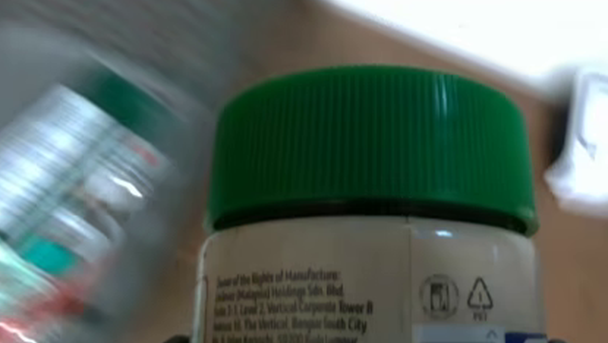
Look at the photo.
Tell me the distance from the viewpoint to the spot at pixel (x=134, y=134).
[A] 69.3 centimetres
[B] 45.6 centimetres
[B]
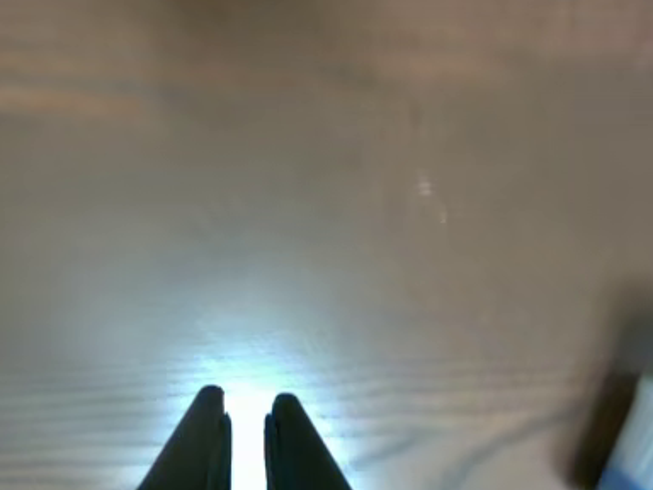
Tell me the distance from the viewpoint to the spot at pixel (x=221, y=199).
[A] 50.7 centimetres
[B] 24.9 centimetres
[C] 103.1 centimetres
[B]
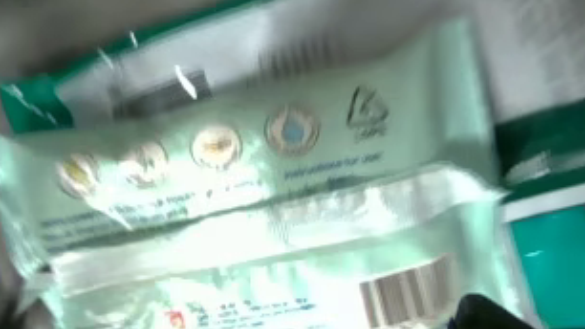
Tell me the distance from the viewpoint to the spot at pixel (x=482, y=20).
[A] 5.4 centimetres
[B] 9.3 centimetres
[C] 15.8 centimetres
[C]
